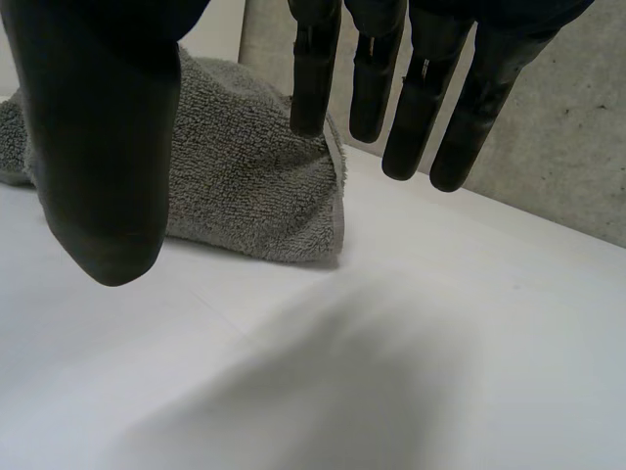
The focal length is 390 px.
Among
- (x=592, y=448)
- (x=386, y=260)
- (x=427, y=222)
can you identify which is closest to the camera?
(x=592, y=448)

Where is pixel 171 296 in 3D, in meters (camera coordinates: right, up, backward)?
(-0.080, -0.037, -0.222)

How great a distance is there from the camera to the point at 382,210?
1.429ft

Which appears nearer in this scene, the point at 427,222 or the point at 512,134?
the point at 427,222

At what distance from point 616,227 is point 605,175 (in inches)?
2.91

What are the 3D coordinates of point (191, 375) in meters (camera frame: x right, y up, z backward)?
(-0.054, -0.066, -0.176)

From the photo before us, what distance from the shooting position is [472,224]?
463 mm

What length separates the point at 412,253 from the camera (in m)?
0.338

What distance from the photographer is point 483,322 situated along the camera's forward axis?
26.0 centimetres

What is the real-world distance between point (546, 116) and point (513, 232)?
20.9 centimetres

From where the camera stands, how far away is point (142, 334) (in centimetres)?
19.2

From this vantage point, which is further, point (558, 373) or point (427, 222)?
point (427, 222)

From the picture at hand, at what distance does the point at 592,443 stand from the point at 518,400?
0.034 m

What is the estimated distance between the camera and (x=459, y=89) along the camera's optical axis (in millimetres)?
614

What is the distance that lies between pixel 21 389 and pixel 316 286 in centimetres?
16.2

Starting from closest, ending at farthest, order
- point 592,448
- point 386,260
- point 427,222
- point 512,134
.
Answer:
point 592,448 → point 386,260 → point 427,222 → point 512,134

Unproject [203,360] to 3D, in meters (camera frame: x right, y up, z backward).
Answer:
(-0.051, -0.062, -0.185)

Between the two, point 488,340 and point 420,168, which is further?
point 420,168

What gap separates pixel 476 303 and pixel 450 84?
1.504 feet

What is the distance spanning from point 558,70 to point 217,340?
59.0cm

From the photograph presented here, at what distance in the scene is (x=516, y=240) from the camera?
0.446 m

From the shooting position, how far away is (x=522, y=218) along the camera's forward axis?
1.803ft

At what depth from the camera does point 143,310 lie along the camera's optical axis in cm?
20.7
